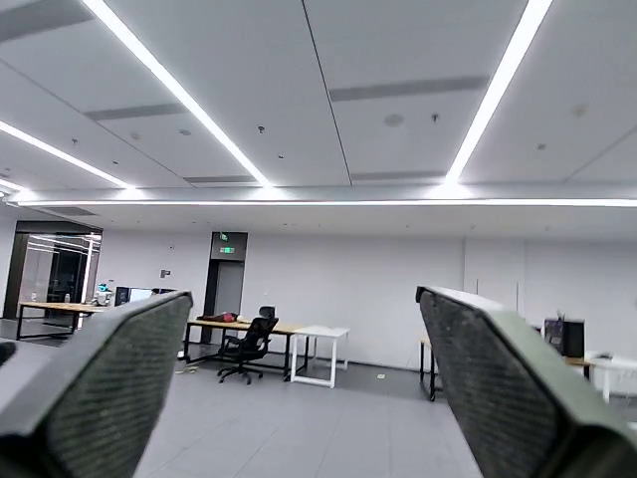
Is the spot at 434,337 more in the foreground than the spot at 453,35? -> Yes
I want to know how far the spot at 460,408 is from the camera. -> 0.08 m
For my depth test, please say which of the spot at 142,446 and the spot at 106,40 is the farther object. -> The spot at 106,40
